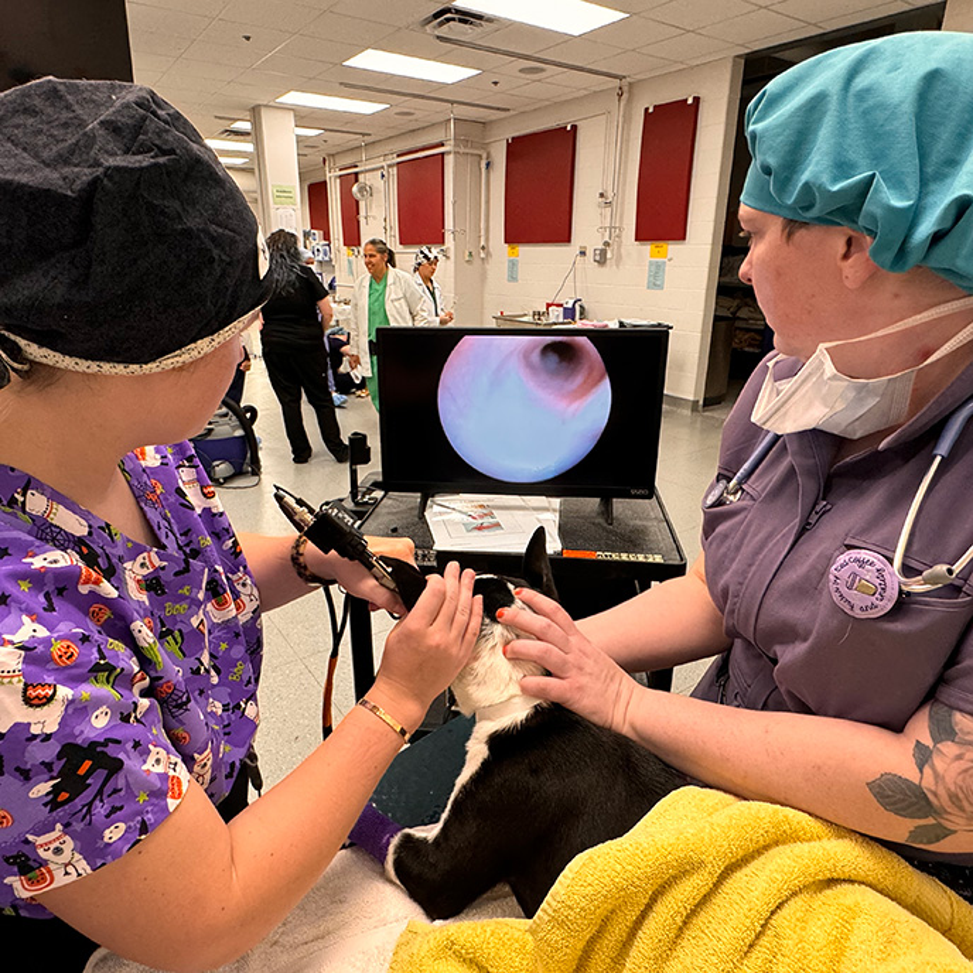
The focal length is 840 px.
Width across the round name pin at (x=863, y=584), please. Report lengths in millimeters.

Around 60 millimeters across.

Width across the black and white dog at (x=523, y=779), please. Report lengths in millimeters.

Around 199 millimeters across.

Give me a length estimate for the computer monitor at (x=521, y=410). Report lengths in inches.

18.8 inches.

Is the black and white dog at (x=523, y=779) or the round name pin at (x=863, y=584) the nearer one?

The round name pin is nearer the lens.

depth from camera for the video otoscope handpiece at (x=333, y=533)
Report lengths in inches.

37.1 inches.

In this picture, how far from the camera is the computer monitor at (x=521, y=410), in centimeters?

I'd estimate 146.0 centimeters.

